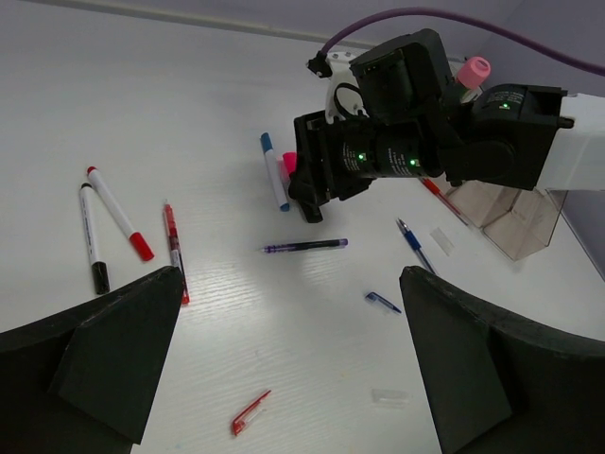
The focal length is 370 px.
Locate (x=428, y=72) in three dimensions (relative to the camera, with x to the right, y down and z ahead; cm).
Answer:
(9.4, -12.3, 28.1)

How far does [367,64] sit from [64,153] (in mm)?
333

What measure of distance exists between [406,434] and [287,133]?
41.4 centimetres

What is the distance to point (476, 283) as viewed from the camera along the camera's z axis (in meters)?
0.548

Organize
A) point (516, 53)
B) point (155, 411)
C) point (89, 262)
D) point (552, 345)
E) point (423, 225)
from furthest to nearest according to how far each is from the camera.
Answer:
point (516, 53), point (423, 225), point (89, 262), point (155, 411), point (552, 345)

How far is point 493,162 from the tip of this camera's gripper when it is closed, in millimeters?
216

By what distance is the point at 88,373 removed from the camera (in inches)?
3.41

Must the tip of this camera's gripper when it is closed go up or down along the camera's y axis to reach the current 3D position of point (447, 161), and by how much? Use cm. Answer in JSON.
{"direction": "up", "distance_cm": 7.5}

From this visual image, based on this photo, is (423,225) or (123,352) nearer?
(123,352)

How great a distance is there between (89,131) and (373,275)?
1.260 feet

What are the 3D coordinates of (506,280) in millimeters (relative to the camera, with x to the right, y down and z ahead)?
(315, 75, 577)

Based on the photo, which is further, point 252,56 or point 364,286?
point 252,56

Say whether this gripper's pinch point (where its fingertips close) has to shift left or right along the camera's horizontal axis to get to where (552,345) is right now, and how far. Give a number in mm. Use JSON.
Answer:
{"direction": "right", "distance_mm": 52}

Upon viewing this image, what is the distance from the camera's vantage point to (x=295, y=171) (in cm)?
45.2

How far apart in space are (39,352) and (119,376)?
3.4 centimetres

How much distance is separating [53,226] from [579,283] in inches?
31.29

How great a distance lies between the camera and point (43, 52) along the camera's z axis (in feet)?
1.472

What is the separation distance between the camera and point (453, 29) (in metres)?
0.828

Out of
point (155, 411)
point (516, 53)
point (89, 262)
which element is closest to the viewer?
point (155, 411)

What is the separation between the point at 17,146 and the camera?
0.383 m

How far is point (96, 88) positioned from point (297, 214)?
0.962ft

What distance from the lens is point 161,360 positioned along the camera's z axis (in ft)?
0.427

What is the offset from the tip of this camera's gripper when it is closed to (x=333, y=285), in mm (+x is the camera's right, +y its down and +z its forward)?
(40, 48, 303)

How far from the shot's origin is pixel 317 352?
40.6cm

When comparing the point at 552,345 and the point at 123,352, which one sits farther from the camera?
the point at 123,352

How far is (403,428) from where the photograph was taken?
402mm

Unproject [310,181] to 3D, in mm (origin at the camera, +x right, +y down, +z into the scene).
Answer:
(6, -57, 414)
